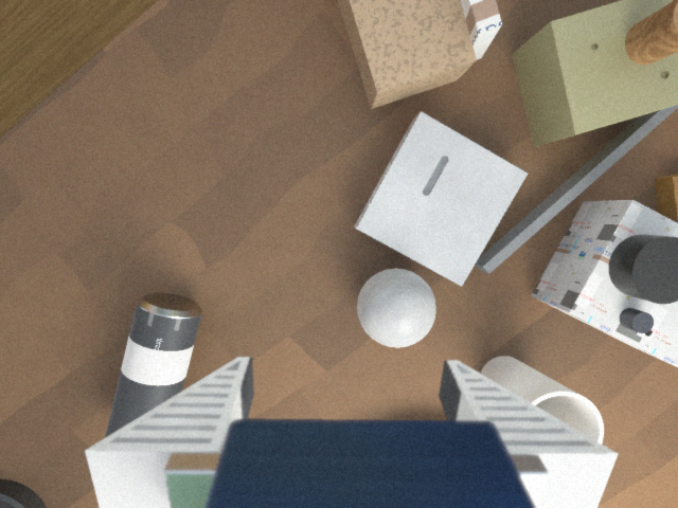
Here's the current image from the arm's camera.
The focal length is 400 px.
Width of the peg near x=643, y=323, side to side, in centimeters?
1.7
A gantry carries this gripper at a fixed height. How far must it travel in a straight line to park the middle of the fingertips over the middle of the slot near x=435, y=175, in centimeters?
12.0
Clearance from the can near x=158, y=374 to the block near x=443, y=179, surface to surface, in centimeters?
15.3
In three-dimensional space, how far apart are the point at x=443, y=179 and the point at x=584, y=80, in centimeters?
12.1
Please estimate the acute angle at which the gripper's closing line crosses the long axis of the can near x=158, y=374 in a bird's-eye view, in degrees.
76
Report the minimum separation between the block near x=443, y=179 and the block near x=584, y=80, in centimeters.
3.2
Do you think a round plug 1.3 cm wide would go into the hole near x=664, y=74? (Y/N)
N
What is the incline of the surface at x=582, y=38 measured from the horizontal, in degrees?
0
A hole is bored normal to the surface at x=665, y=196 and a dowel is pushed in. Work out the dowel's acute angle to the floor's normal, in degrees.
90
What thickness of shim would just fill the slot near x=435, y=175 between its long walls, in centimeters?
0.7
